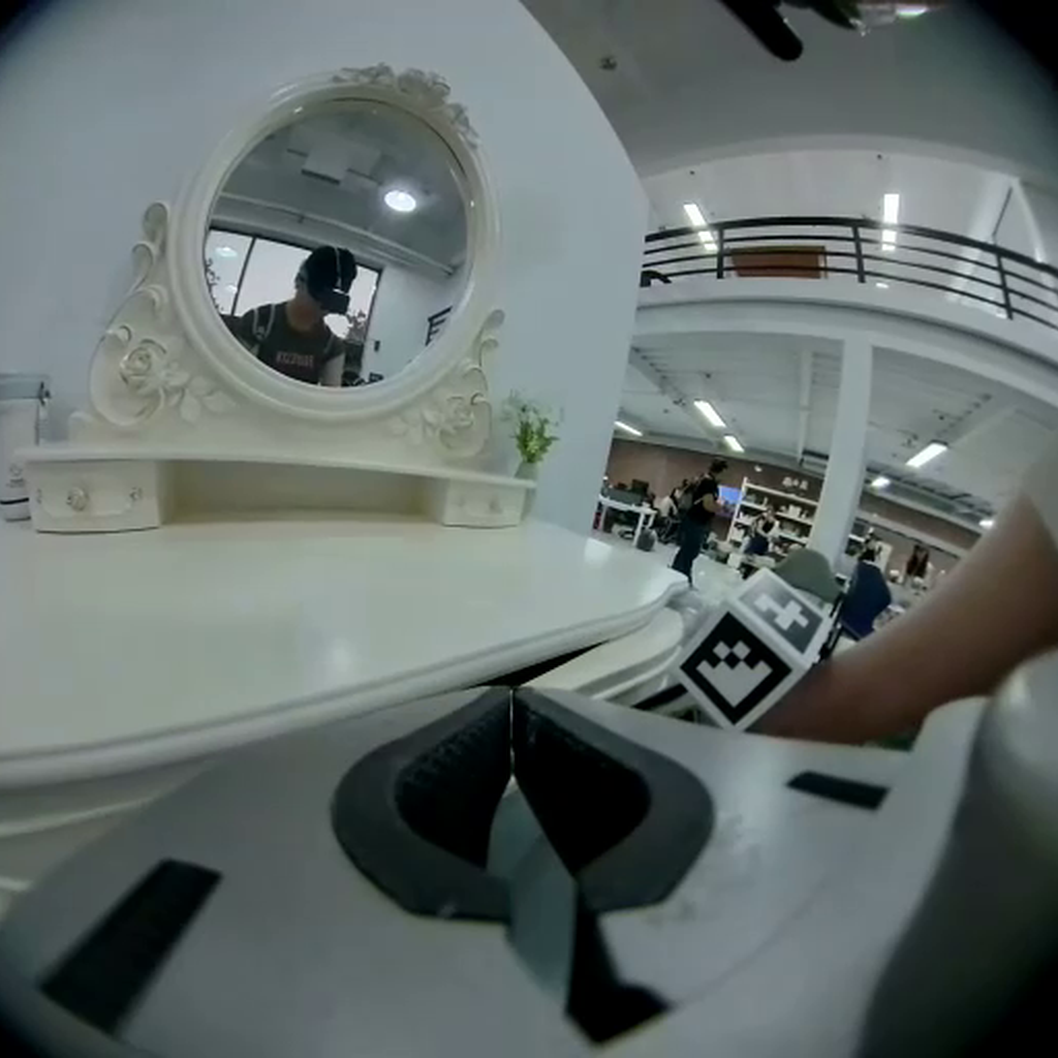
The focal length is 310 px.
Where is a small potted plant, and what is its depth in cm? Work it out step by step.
Position in the image: (532, 420)
Endpoints: (532, 399), (532, 478)
Size in the image = 478 - 399 = 79 px
Physical size ≈ 16.8 cm
Depth = focal length · physical size / size in the image = 310 · 16.8 / 79 = 65.9 cm
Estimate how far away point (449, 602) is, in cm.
26.3
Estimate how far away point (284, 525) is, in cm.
35.2
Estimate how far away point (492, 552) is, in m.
0.422
